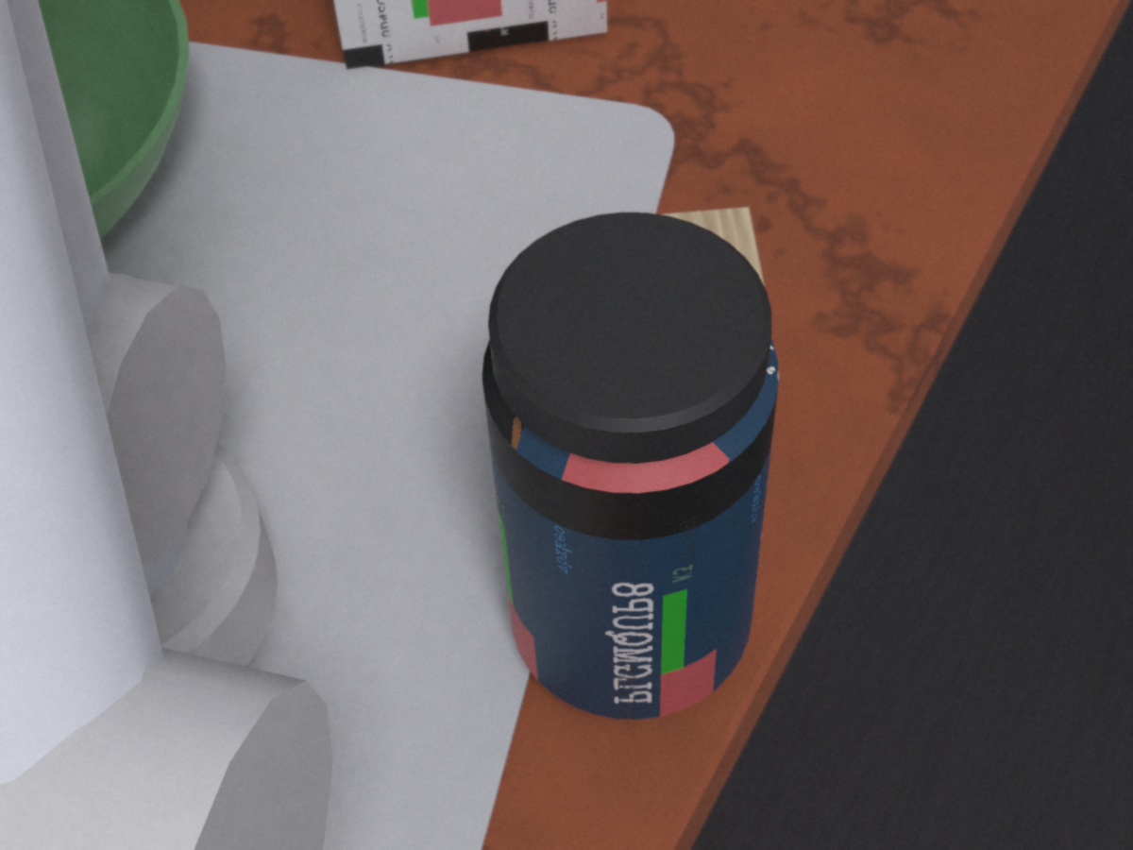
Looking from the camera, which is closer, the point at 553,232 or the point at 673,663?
the point at 553,232

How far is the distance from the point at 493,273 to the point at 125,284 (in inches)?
7.00

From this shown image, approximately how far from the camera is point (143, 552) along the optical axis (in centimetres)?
39.5

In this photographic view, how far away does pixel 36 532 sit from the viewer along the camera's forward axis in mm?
229

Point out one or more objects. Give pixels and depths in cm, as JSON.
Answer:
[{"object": "jar", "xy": [631, 457], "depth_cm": 35.4}]

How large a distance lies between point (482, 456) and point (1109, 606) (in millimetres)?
991

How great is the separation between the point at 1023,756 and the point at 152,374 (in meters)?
1.051

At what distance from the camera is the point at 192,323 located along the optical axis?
15.62 inches

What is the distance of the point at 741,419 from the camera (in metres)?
0.365

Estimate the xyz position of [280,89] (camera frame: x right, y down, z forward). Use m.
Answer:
(-0.098, -0.116, 0.595)

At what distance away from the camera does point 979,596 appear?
4.534 ft

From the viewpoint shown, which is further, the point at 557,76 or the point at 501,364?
the point at 557,76

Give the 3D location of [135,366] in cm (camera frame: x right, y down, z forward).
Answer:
(-9.3, -1.2, 37.1)

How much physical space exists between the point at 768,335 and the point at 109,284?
14.5 cm

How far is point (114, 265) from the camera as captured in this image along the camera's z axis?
0.551 meters

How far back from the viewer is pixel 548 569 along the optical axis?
0.398m

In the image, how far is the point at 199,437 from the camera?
41.4 cm
